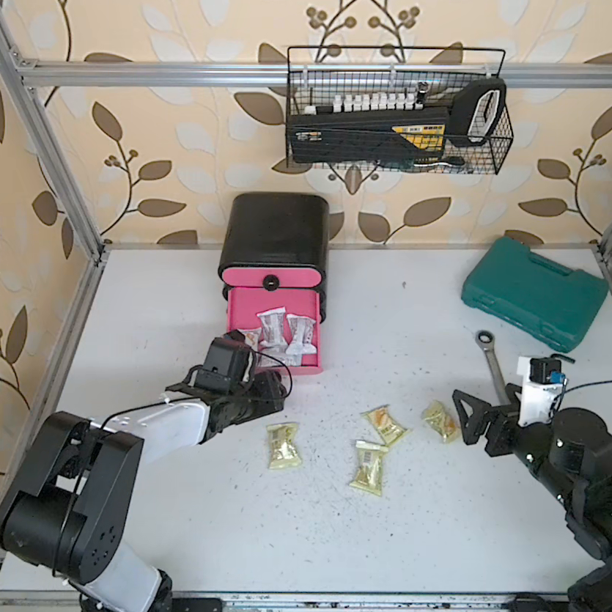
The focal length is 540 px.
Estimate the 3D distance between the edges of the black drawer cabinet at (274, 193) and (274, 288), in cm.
23.8
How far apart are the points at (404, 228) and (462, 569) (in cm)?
70.4
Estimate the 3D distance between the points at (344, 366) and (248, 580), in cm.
39.9
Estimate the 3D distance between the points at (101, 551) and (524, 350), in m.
0.84
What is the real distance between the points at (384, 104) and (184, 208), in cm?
53.1
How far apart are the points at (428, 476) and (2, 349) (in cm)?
76.0
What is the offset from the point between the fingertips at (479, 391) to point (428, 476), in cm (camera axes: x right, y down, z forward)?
-5.9, 15.5, 8.8
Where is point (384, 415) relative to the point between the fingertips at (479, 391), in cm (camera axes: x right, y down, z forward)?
-12.6, 6.6, 13.8
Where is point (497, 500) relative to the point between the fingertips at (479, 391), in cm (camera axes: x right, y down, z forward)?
4.7, 18.5, 6.1
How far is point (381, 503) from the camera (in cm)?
86.9
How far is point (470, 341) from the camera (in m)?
1.07
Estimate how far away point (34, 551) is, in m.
0.46
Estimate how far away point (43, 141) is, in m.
1.03
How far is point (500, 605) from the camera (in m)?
0.79
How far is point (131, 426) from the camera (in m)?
0.54
